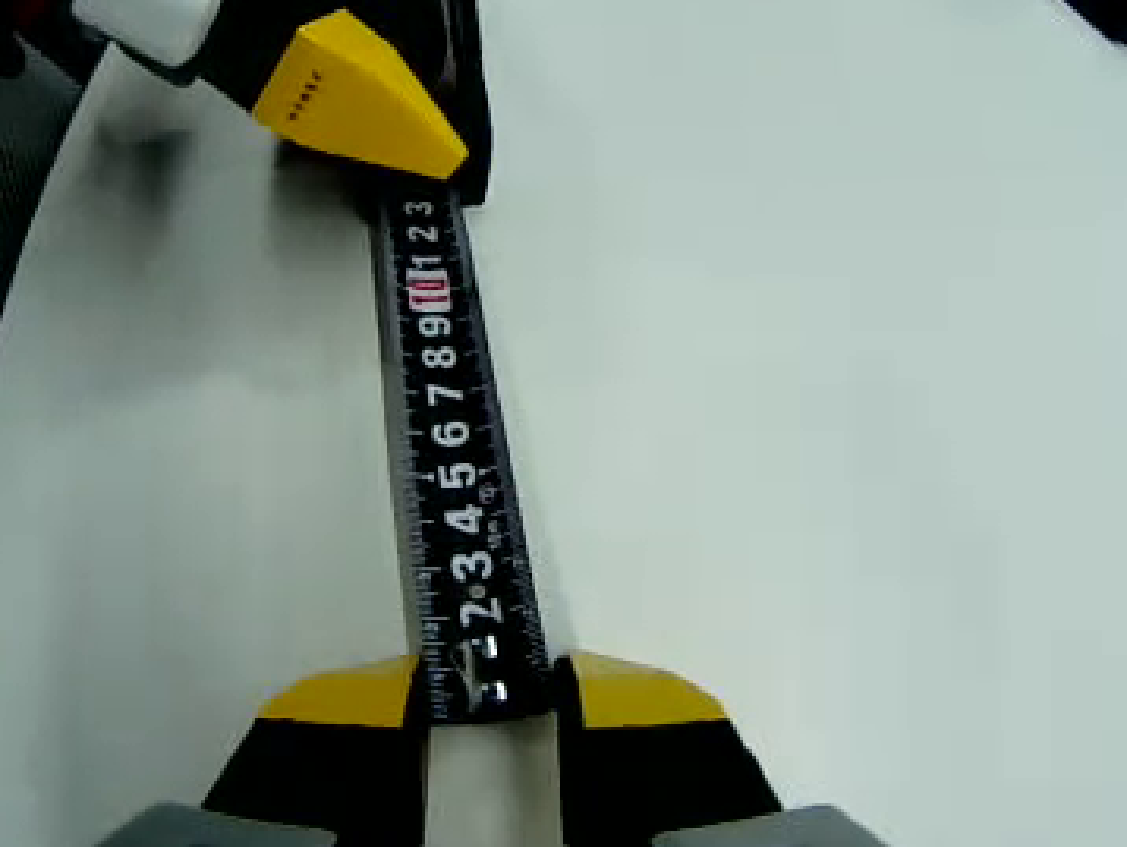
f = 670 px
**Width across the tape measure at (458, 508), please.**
Approximately 1.0in.

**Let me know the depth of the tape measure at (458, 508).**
Approximately 5.2in.

